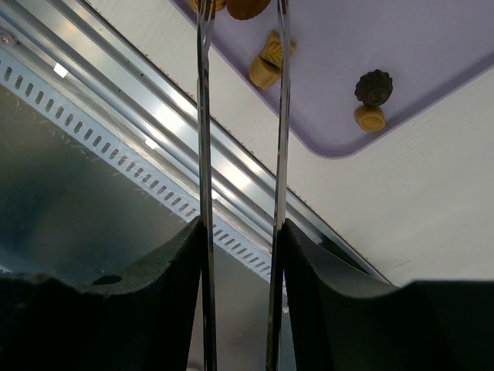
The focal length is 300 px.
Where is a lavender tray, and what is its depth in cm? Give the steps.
Position in the image: (433, 45)
Edges: (291, 79), (472, 79)
Size in the image = 472 - 291 = 181 px
Real size ~ 14.0 cm
Distance from the camera = focal length * real size / size in the image = 300 * 14.0 / 181 = 23.2 cm
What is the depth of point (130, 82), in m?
0.28
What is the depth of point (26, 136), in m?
0.34
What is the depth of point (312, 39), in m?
0.24
